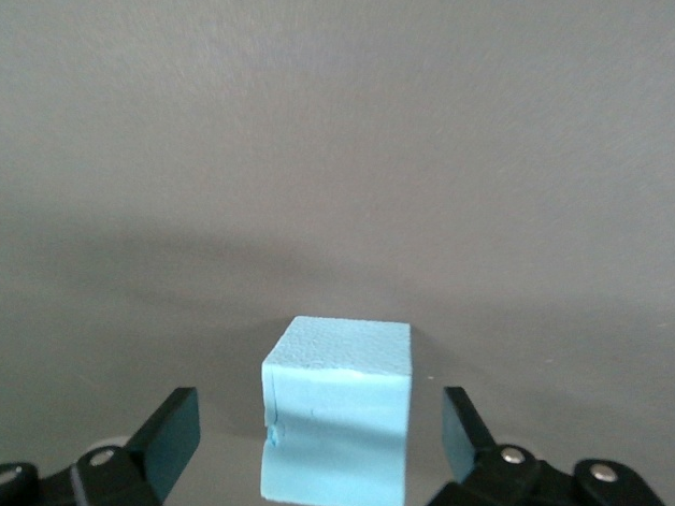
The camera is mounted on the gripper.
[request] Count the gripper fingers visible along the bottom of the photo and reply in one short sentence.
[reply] There are two gripper fingers.
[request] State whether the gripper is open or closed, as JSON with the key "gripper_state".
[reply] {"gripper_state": "open"}
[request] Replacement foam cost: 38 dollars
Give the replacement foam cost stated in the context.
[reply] 38 dollars
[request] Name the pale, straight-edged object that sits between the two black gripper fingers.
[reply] A light blue foam block
[request] Let me know the depth of the surface at x=339, y=318. Tell me briefly.
[reply] 21.4 cm, roughly.
